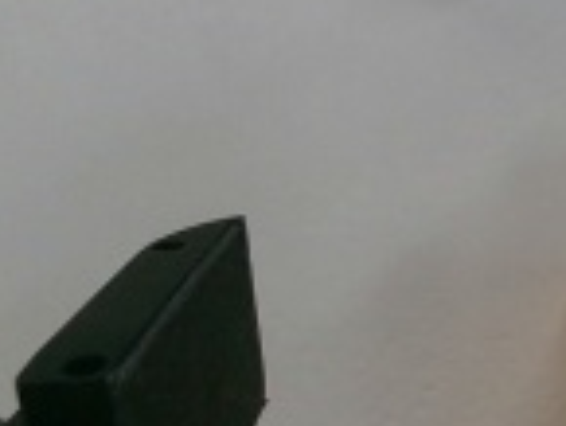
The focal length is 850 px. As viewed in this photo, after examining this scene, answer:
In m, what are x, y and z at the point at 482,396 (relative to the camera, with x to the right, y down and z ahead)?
(0.049, 0.045, 0.201)

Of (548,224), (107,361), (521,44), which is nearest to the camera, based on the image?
(107,361)

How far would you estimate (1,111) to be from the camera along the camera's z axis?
0.261 meters

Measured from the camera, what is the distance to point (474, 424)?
0.648 feet

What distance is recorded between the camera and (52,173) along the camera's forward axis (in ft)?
0.816

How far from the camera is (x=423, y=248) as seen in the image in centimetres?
22.3

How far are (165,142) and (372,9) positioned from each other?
7.4 cm

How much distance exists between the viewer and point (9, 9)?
10.98 inches

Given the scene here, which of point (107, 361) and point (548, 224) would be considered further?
point (548, 224)

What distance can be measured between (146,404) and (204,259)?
0.021m

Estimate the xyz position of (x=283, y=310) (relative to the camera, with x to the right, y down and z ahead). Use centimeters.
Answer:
(0.1, 2.5, 22.0)

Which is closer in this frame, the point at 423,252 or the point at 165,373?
the point at 165,373

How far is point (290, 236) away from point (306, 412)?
48 mm

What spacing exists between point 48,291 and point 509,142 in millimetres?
128

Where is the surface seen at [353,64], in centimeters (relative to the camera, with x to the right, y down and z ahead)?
(2.2, -4.3, 25.5)

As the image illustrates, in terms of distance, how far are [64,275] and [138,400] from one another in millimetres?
161

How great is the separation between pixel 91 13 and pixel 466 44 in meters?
0.111

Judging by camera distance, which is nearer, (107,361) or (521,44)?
(107,361)

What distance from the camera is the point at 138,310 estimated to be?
8.6cm

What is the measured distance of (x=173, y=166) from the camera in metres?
0.245

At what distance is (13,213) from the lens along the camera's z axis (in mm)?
244

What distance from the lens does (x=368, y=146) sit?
24.1 centimetres

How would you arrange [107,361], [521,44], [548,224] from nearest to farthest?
[107,361]
[548,224]
[521,44]
